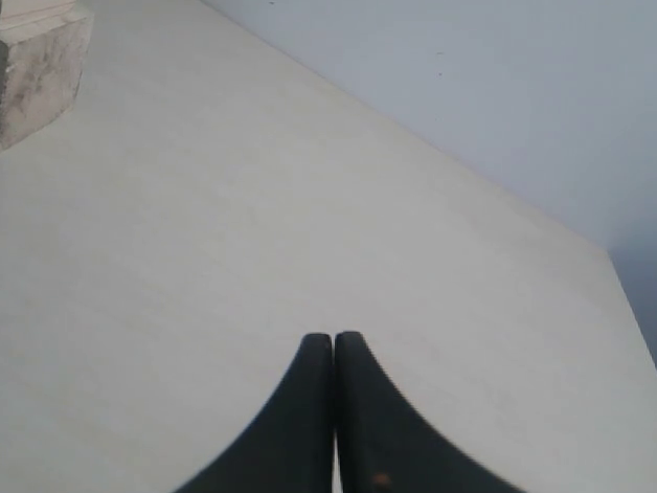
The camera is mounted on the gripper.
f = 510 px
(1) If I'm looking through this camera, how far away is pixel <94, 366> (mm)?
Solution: approx. 260 mm
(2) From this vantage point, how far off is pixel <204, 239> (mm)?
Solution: approx. 352 mm
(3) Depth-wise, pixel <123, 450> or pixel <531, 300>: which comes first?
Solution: pixel <123, 450>
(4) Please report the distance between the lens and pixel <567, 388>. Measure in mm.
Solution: approx. 454 mm
